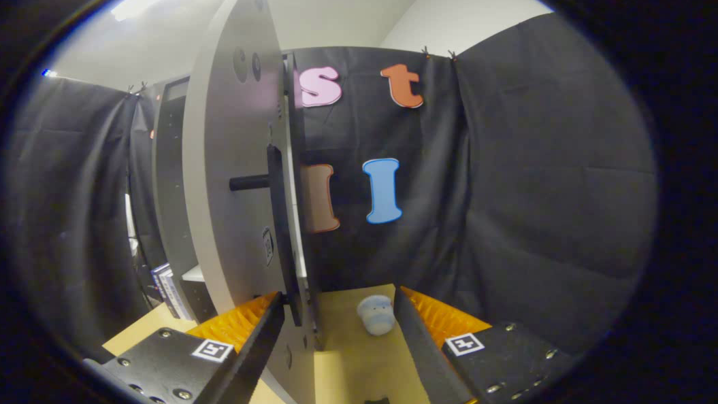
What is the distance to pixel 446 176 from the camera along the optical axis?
3.295 ft

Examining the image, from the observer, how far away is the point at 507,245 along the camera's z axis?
2.694 ft

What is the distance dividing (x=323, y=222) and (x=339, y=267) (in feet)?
0.873

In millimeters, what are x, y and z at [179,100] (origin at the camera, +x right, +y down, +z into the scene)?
(-479, -330, 397)

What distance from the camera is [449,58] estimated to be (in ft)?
3.101

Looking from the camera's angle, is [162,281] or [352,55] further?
[352,55]

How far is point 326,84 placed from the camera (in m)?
0.857

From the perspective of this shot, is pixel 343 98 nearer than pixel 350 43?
Yes

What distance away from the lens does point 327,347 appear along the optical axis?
54.8cm

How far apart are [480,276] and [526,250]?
1.064 feet

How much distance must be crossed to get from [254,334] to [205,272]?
53mm

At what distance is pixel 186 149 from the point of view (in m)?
0.095

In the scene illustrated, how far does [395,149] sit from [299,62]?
2.167 ft

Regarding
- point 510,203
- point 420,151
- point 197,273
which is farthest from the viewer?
point 420,151

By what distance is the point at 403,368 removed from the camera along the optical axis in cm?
43.9

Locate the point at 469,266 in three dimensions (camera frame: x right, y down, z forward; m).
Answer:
(0.597, 0.387, 1.037)

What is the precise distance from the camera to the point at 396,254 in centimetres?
102.6

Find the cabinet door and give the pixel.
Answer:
[231, 178]

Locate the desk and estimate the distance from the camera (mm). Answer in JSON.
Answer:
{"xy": [353, 361], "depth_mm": 478}
